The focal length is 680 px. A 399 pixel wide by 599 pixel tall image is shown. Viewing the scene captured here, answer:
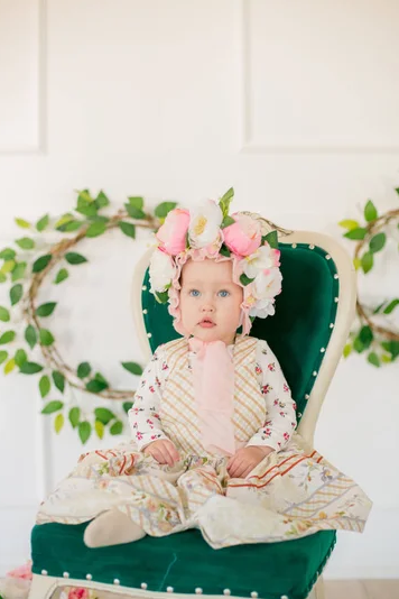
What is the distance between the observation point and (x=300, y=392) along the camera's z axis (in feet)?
5.38

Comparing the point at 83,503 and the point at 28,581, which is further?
the point at 28,581

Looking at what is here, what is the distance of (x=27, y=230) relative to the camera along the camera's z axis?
2.40 meters

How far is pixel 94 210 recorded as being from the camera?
7.70 ft

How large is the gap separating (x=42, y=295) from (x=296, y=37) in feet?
4.10

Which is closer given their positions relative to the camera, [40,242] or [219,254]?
[219,254]

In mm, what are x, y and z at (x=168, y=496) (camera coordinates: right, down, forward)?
(-58, 370, 1278)

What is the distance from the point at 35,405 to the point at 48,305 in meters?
0.36

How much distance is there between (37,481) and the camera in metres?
2.41

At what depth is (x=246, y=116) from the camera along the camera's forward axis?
2331 mm

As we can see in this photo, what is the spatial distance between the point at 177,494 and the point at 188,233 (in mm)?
602

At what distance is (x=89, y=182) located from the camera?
2385 millimetres

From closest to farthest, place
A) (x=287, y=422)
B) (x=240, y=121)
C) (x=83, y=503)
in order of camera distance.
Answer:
(x=83, y=503) → (x=287, y=422) → (x=240, y=121)

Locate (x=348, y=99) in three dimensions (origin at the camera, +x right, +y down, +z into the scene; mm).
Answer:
(506, -681, 2334)

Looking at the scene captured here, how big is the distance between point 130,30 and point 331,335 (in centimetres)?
137

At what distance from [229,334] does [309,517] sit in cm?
49

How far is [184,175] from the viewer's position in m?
2.36

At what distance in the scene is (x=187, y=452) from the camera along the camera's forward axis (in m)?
1.55

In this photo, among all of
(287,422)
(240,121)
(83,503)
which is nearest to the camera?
(83,503)

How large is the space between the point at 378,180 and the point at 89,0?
3.84 ft

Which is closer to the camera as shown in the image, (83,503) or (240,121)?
(83,503)

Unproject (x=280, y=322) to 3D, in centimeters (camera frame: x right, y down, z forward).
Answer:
(20, 6, 172)

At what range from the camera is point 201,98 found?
7.72 feet
